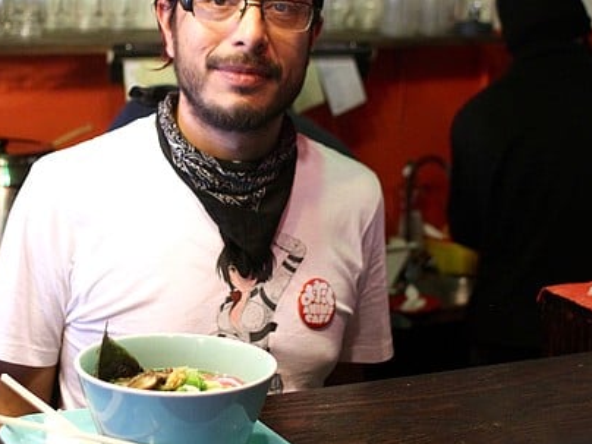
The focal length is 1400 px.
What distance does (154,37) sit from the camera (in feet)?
12.7

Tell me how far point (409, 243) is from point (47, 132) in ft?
4.14

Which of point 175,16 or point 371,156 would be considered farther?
point 371,156

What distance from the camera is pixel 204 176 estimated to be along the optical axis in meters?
2.00

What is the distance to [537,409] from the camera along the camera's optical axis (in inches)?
64.1

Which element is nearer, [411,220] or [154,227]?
[154,227]

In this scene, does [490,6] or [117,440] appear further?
[490,6]

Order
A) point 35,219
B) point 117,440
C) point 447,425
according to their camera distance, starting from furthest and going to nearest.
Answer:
point 35,219, point 447,425, point 117,440

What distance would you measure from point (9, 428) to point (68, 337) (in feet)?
1.97

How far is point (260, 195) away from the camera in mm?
2028

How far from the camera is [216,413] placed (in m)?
1.28

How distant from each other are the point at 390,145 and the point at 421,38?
0.45m

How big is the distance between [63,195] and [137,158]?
0.12m

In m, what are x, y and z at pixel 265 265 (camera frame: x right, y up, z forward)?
(-0.04, -0.06, 2.01)

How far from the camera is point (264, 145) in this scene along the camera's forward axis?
2.04 m

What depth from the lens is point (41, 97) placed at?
4.00m

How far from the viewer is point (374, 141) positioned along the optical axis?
4680 mm

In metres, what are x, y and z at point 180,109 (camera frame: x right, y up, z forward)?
(-0.17, 0.17, 2.06)

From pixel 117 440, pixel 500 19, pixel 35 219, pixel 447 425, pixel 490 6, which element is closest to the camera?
pixel 117 440

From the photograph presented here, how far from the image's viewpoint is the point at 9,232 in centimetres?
199

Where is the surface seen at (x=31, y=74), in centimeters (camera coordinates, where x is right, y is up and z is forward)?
(-76, 42, 398)

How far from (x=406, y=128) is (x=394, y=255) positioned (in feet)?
1.75

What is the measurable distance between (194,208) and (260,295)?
0.51ft
